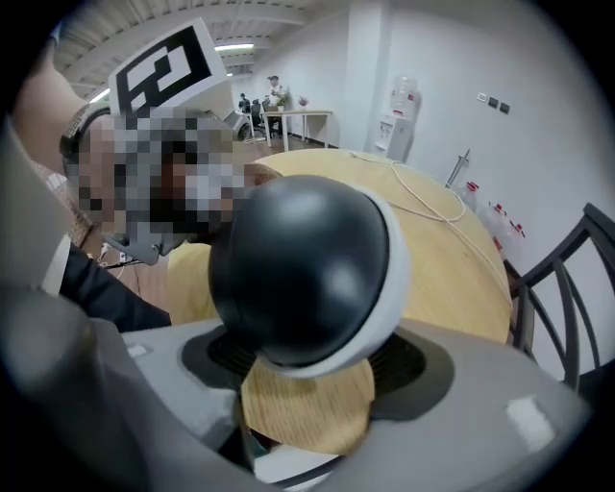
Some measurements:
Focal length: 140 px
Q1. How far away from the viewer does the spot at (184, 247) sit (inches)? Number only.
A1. 6.1

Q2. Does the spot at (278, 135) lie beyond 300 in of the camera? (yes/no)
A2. no

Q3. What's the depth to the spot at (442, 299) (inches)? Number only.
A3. 4.6

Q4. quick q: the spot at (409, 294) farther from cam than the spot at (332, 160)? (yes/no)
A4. no

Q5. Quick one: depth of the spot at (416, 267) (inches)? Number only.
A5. 5.6

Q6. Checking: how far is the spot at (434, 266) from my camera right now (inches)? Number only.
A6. 5.6

